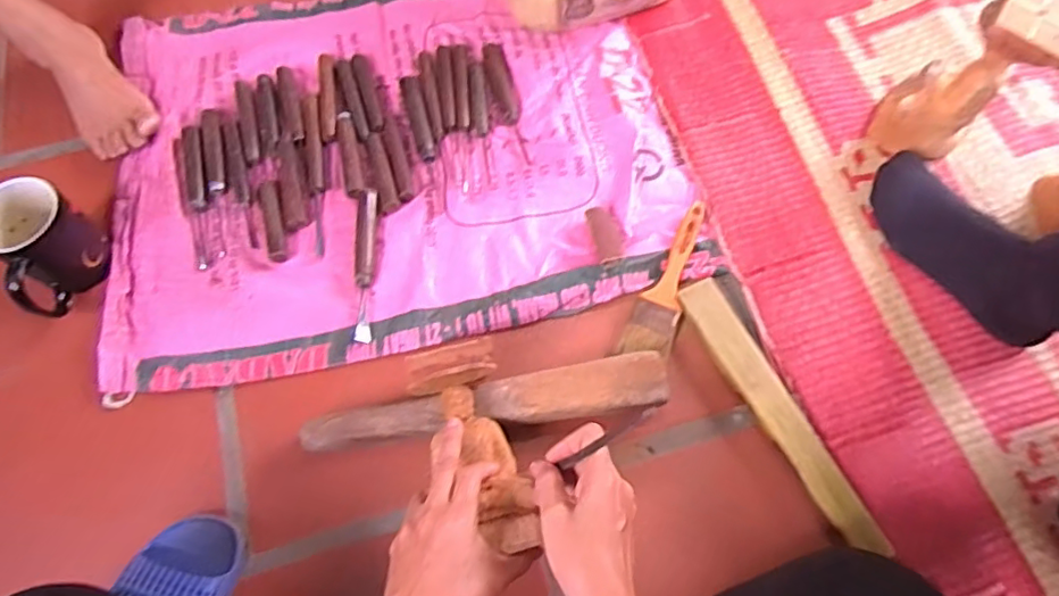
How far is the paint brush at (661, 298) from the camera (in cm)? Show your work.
Opposite edges: (702, 202), (638, 351)
True span across the view ≈ 16.1 cm
Span in pixels = √((702 - 638)² + (351 - 202)²) = 162 px
Focal length ≈ 650 px
Depth = focal length · true span / span in pixels = 650 · 16.1 / 162 = 64.6 cm
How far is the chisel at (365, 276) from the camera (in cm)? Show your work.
Opposite edges: (368, 188), (361, 344)
True span across the view ≈ 15.9 cm
Span in pixels = √((368 - 361)² + (344 - 188)²) = 156 px
Depth = focal length · true span / span in pixels = 650 · 15.9 / 156 = 66.2 cm
